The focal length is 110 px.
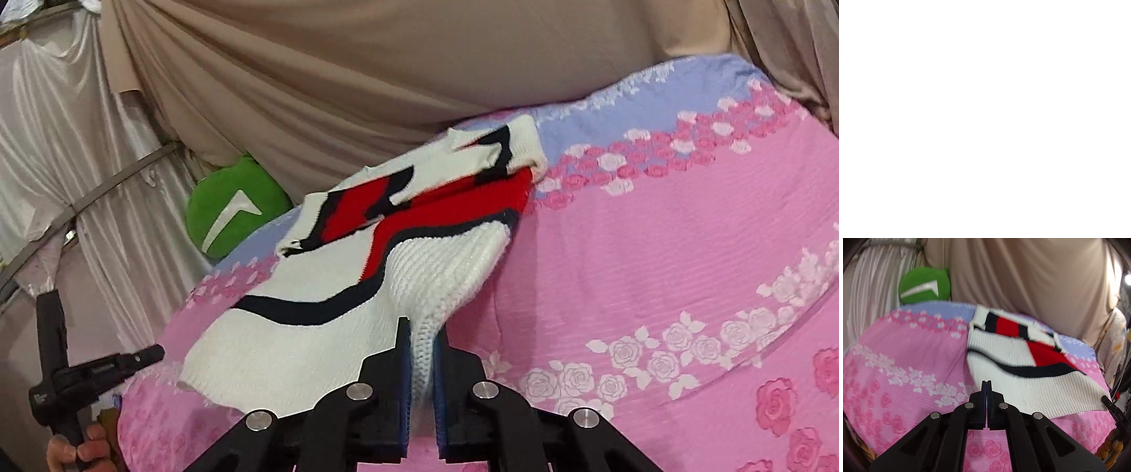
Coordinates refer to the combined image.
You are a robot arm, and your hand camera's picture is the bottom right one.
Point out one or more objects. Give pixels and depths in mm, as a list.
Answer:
- green cushion (924,285): 496 mm

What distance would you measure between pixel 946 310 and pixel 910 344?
0.264 metres

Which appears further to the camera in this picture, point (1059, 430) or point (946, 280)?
point (946, 280)

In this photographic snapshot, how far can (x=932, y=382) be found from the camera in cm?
24.0

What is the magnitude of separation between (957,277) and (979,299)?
0.674 ft

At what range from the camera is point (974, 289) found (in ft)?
1.972

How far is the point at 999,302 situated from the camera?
25.55 inches

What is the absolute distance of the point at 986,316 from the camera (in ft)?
1.558

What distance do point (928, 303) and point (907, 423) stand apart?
1.885 ft

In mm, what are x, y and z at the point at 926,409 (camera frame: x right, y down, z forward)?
(-123, 110, 188)

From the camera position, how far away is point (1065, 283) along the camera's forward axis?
1.354 ft

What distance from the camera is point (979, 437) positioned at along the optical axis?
0.577 ft

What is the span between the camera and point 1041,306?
1.877 feet

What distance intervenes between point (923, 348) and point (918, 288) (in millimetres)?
472

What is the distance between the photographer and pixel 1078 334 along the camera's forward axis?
0.638 m

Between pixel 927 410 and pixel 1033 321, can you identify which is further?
pixel 1033 321

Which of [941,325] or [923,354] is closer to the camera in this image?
[923,354]

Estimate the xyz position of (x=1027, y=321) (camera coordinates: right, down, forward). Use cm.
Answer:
(23.7, -20.4, 58.7)
